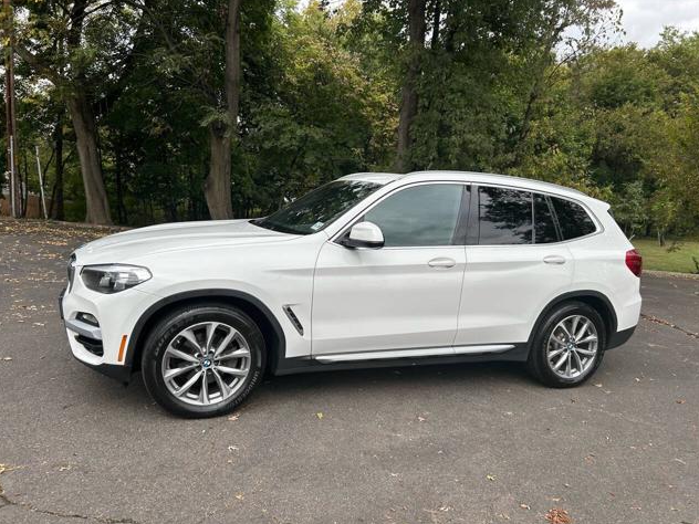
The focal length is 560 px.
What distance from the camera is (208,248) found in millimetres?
3717

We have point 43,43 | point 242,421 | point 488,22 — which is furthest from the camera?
point 43,43

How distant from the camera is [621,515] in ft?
9.93

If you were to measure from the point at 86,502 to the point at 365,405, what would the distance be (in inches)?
78.1

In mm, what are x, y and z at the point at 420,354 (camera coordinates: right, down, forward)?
(537, 695, 4199)

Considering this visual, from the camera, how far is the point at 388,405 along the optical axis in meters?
4.17

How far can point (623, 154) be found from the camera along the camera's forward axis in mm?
37064

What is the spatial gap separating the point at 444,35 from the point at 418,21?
2.12 ft

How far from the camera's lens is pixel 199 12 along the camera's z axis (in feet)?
46.1

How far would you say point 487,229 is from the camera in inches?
176

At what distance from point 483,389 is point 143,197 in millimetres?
21953

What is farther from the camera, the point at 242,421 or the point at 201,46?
the point at 201,46

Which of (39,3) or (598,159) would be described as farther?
(598,159)

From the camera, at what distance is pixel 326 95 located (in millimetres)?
19266

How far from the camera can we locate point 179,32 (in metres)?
13.8

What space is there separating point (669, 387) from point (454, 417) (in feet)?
7.67

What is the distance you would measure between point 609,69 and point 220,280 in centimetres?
4023

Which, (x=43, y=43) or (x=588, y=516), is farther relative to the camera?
(x=43, y=43)

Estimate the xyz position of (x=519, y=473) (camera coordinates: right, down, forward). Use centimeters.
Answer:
(102, 128, 336)

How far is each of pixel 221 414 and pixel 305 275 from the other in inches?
43.0

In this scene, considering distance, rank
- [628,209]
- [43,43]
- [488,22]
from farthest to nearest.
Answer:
[628,209] → [43,43] → [488,22]

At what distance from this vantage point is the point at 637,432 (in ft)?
13.3

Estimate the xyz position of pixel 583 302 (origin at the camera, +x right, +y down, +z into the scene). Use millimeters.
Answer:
(2002, 346, 4774)
